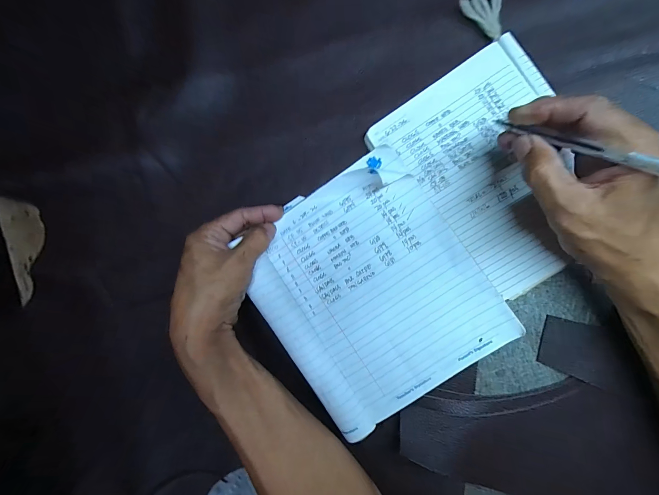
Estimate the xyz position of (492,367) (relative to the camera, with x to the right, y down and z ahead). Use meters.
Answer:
(0.150, 0.110, 0.279)

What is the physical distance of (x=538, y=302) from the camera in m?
0.27

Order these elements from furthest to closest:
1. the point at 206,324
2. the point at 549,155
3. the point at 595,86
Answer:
the point at 595,86, the point at 206,324, the point at 549,155

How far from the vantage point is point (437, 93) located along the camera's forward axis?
0.28m

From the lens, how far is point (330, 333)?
0.925ft

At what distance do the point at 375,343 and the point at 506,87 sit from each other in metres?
0.26

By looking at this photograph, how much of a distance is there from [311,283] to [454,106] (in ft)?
0.68

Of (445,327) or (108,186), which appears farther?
(108,186)

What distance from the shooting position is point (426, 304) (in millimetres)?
276

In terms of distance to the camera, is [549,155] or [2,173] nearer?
[549,155]

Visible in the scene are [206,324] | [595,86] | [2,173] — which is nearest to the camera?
[206,324]

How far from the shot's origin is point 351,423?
271 mm

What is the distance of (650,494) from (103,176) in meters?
0.60

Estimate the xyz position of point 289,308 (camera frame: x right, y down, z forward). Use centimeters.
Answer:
(-3.7, 5.6, 27.7)

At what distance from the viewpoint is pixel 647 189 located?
17.7 cm

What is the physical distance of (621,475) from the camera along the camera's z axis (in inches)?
10.31

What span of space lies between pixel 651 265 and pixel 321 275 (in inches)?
8.99

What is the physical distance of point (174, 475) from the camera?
1.034ft

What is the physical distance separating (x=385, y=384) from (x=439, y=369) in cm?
5.1

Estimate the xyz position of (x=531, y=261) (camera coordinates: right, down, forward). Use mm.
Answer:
(177, 12, 265)

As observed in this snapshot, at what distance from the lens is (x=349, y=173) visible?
286 millimetres

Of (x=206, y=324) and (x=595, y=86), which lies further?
(x=595, y=86)

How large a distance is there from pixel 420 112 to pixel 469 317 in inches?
7.54
